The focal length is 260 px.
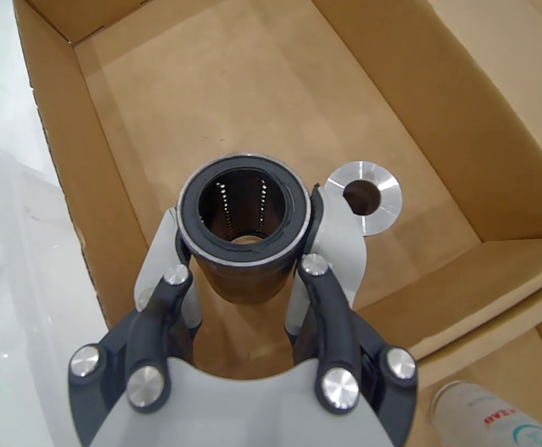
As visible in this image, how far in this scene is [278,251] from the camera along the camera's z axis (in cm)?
9.6

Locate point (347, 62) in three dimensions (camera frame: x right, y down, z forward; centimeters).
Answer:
(5.7, -12.2, 19.0)

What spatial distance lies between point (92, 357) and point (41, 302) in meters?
0.043

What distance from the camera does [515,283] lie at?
0.109m

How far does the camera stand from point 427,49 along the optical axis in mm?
136

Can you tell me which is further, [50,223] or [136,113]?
[136,113]

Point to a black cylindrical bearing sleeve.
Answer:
(246, 280)

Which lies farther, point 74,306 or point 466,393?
point 74,306

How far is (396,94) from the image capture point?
173mm

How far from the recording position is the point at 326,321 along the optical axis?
0.246 feet

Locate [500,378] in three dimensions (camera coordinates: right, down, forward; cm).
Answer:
(14.2, 9.6, 16.1)

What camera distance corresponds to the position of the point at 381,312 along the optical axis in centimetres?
15.0

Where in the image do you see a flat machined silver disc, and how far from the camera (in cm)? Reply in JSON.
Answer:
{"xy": [386, 189], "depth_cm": 12.7}

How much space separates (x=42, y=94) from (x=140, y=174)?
7.6cm

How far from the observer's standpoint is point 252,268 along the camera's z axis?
9.6cm

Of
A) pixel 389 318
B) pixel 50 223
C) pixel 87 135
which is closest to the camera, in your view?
pixel 50 223

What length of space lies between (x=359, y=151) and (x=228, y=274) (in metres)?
0.132

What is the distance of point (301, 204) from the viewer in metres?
0.105

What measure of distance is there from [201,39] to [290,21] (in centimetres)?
7.5
